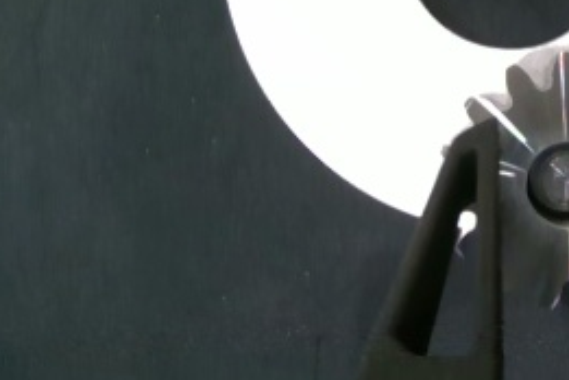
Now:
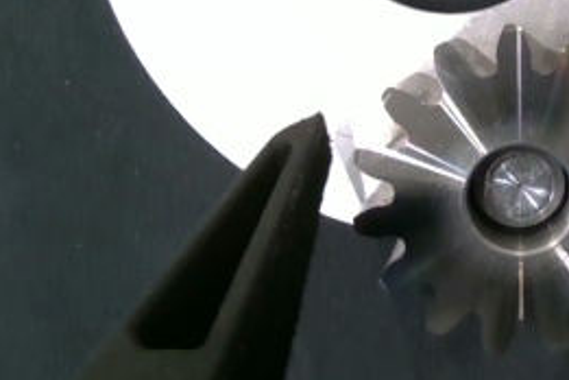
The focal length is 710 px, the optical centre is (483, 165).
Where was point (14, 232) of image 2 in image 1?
[139, 221]
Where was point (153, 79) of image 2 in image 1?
[264, 98]
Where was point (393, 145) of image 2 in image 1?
hidden
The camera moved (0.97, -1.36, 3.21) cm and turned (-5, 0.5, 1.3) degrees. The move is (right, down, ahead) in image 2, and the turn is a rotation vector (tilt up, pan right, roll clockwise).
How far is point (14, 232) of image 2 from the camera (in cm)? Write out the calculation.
Match in image 1: (139, 221)
Lens distortion: too large to triangulate
Depth ≈ 14.9 cm
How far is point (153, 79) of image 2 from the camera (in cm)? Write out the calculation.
Match in image 1: (264, 98)
Lens distortion: small
With the camera's turn undone = (264, 98) rotated by (5, -0.5, -1.3) degrees = (252, 40)
Parallax in x = 252 - 153 = 99 px
Pixels from centre = 252 - 483 = -231 px
Depth = (focal length * move right - pixels from centre * move ahead) / parallax = (710 * 0.97 - (-231) * 3.21) / 99 = (688.7 - (-741.51)) / 99 = 1430.21 / 99 = 14.4 cm
